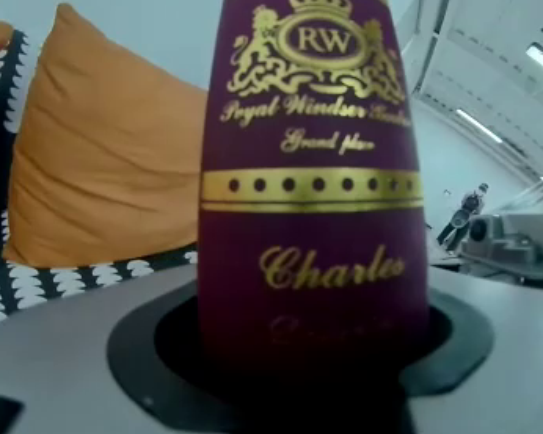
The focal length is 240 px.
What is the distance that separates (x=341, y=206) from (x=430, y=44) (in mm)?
4248

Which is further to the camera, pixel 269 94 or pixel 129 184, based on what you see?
pixel 129 184

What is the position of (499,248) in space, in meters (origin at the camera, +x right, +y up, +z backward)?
(0.157, -0.034, -0.129)

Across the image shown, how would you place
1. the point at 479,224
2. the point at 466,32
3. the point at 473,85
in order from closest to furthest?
the point at 479,224 < the point at 466,32 < the point at 473,85

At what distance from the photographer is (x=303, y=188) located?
0.056m

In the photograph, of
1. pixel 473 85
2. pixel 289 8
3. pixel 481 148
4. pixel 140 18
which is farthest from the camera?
pixel 481 148

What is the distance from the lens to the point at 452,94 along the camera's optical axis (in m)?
3.603

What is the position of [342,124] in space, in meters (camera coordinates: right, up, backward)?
(0.018, 0.023, -0.054)

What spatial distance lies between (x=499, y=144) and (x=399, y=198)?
6365 millimetres

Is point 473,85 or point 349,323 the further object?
point 473,85

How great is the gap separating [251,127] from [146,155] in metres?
0.397

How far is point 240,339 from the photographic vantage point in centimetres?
6.8

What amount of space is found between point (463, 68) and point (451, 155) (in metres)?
2.445

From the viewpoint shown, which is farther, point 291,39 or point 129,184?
point 129,184

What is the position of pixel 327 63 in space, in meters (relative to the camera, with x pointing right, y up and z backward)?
(0.015, 0.041, -0.053)

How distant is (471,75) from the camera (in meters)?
2.691

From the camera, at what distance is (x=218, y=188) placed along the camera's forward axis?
6.5 cm

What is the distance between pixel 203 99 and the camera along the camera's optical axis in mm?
465

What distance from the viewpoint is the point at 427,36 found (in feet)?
7.110

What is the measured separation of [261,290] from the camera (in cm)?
6.3

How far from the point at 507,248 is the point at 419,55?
4.276 metres

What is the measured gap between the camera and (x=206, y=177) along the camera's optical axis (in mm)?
68

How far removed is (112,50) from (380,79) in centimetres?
40.6
